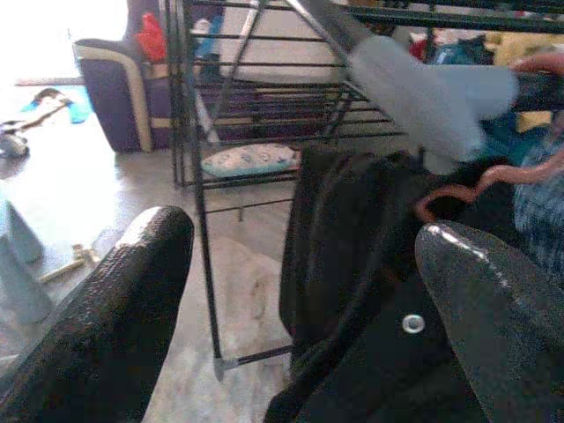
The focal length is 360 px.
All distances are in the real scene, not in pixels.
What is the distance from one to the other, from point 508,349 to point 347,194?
0.24 m

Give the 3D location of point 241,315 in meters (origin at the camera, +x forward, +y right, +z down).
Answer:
(0.936, -0.113, 0.278)

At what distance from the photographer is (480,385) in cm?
7.6

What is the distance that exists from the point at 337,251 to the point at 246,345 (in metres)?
0.63

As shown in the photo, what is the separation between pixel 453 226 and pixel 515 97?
0.10m

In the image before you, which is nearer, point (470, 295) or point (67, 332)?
point (67, 332)

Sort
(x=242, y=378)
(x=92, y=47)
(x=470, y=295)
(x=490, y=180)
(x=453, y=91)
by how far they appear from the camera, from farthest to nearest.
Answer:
(x=92, y=47), (x=242, y=378), (x=490, y=180), (x=453, y=91), (x=470, y=295)

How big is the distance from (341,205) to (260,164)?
3.438ft

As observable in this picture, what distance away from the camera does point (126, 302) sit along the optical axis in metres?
0.06

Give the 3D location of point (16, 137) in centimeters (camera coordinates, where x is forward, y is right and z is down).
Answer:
(138.2, -104.1, -28.1)

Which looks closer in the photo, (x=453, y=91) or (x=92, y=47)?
(x=453, y=91)

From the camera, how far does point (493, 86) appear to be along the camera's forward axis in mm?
148

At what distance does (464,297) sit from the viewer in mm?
81

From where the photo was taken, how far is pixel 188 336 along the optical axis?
2.888 feet

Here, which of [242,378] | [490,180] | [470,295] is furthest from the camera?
[242,378]

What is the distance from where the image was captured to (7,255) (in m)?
0.77

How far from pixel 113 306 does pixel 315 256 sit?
30.8 cm

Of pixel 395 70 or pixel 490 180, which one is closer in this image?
pixel 395 70

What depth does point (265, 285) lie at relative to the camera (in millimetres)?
1022

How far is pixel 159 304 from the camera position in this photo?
0.08 m

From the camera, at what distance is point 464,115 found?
13.4cm

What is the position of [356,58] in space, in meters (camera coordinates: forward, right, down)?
(0.171, 0.035, -0.073)
